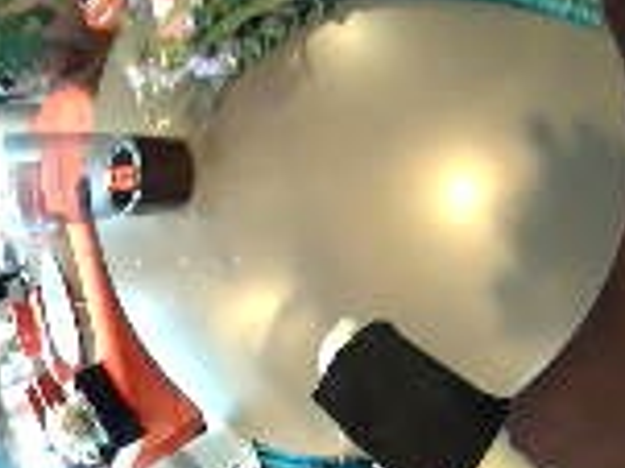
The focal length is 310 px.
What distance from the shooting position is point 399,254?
0.297 m

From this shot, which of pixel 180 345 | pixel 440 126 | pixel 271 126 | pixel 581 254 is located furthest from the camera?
pixel 180 345

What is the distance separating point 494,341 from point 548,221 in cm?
11.5

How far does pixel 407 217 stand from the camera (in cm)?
29.2

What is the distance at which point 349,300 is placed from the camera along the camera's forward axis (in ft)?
1.070

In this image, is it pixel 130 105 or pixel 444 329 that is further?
pixel 130 105

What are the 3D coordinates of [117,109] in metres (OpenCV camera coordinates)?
(-0.379, -0.269, 0.562)

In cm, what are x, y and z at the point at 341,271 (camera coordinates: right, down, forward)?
(3.1, 3.8, 33.1)

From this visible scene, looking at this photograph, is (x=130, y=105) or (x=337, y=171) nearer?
(x=337, y=171)

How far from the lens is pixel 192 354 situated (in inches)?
19.24

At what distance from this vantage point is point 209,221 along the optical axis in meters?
0.435

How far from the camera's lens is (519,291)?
0.239 m

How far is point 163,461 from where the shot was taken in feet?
1.426

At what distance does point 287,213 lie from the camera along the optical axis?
36.4cm

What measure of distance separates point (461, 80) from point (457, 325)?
0.723 feet

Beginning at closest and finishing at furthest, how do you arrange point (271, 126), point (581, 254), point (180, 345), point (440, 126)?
point (581, 254) < point (440, 126) < point (271, 126) < point (180, 345)

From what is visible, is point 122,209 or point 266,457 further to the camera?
point 266,457

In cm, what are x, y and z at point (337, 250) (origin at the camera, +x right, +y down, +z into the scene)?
(2.6, 1.7, 33.2)

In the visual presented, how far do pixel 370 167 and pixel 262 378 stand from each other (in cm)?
30.9

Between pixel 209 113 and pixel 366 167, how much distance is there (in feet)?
0.805

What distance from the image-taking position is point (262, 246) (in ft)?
1.263

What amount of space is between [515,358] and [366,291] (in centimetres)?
15.8

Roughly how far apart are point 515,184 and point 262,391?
0.398 meters
